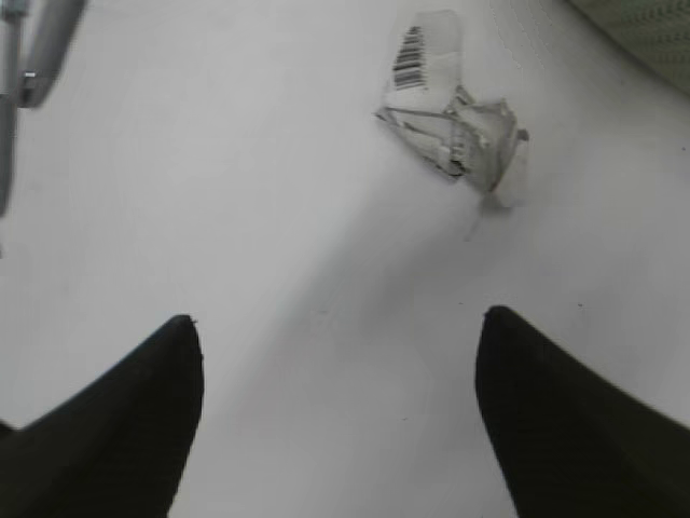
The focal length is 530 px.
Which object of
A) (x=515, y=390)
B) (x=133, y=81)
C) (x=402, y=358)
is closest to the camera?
(x=515, y=390)

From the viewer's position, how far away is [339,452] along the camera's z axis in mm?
269

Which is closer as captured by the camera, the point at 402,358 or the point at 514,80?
the point at 514,80

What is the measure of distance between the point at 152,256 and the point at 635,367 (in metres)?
0.24

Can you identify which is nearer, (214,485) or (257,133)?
(257,133)

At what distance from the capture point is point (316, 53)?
0.746 ft

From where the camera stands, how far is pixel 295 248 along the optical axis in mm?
245

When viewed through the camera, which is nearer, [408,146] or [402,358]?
[408,146]

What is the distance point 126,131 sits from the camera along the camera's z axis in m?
0.23

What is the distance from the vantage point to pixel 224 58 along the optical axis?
0.23 meters

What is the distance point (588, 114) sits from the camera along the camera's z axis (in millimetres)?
234

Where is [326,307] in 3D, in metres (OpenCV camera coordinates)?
(-0.010, 0.032, 0.251)

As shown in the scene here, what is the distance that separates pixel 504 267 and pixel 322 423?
11.7 centimetres

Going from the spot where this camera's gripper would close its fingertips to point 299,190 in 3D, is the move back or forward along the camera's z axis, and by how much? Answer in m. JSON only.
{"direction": "forward", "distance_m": 0.118}

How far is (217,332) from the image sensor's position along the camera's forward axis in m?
0.25

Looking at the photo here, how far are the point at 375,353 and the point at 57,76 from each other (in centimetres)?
18.8

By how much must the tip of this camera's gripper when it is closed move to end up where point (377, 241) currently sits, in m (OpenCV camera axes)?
(0.015, -0.024, 0.123)

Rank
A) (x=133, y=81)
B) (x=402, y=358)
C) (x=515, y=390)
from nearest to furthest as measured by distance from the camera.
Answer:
1. (x=515, y=390)
2. (x=133, y=81)
3. (x=402, y=358)

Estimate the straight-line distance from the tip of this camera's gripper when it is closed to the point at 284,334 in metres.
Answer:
0.14

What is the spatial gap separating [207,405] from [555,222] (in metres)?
0.19

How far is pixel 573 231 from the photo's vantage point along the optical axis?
24.5 centimetres

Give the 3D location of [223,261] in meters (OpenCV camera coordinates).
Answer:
(-0.057, 0.011, 0.245)

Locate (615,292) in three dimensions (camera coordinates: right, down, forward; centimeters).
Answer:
(12.6, 2.6, 25.2)

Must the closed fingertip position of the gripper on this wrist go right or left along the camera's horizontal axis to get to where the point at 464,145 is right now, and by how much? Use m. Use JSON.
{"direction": "right", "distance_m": 0.050}

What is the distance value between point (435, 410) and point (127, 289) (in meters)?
0.16

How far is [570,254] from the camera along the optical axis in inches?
9.74

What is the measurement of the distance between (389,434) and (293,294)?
0.287 ft
